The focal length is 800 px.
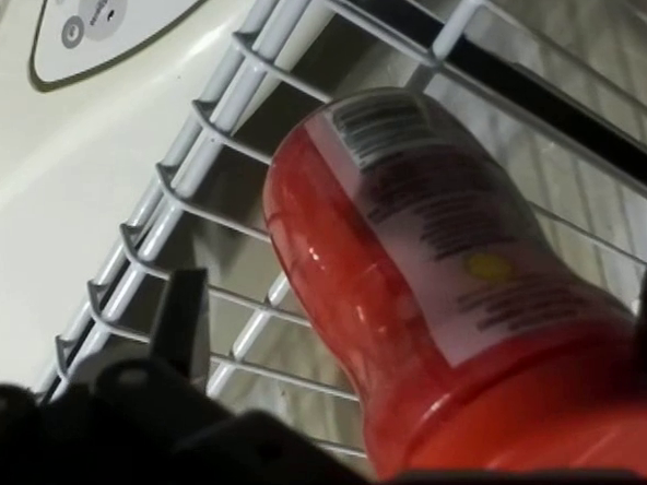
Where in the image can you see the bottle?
(447, 257)

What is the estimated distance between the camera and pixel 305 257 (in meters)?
0.200

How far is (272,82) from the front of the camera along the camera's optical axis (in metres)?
0.242

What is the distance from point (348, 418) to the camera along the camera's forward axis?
0.334 meters

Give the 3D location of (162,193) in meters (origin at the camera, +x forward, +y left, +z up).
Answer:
(0.261, 0.053, 0.016)

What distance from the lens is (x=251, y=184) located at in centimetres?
25.7

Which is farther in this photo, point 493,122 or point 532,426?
point 493,122

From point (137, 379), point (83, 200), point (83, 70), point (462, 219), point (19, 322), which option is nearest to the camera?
point (137, 379)

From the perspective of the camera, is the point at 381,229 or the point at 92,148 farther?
the point at 92,148

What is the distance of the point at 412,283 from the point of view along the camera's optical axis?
0.566 feet

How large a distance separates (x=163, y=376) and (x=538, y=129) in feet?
0.699

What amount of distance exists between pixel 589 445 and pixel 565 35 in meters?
0.168

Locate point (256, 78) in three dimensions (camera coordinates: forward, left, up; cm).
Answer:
(23.9, 2.0, 5.0)

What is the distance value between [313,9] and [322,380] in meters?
0.147

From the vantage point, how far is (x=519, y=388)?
149 mm

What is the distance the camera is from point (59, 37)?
444mm

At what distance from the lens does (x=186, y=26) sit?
15.85 inches

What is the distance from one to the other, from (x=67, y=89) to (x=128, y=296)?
220 millimetres
